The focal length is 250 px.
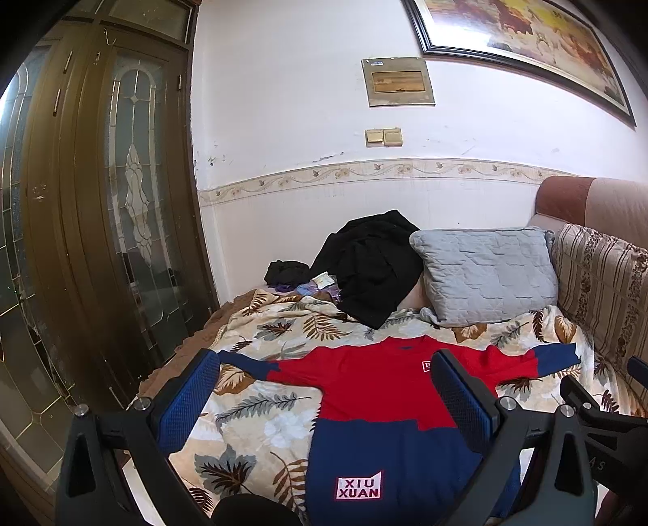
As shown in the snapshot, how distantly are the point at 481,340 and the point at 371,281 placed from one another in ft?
1.422

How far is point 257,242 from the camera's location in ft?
4.361

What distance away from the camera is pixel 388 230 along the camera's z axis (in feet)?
3.299

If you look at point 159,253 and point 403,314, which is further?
point 159,253

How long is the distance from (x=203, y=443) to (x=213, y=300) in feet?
3.634

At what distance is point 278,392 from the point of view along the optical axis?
53.7 cm

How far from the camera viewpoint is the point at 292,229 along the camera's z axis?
49.36 inches

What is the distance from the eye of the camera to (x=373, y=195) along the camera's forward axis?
1103 millimetres

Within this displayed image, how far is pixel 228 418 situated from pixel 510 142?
154.4cm

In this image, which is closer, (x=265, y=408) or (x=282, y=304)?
(x=265, y=408)

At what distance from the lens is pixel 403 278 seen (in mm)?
860

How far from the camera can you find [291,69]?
3.130 feet

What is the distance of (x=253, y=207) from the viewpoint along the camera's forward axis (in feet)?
4.153

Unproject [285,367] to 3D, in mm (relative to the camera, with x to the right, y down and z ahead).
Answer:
(-98, 230, 618)

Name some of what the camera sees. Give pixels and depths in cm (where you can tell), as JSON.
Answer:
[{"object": "brown glass-panelled door", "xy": [101, 202]}, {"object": "leaf-print blanket", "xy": [259, 408], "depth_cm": 47.8}]

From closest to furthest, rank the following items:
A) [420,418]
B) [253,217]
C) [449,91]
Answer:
1. [420,418]
2. [449,91]
3. [253,217]

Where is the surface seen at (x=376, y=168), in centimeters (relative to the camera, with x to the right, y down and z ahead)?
(24.9, -51.3, 105.6)

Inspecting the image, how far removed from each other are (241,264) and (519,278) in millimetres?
1374
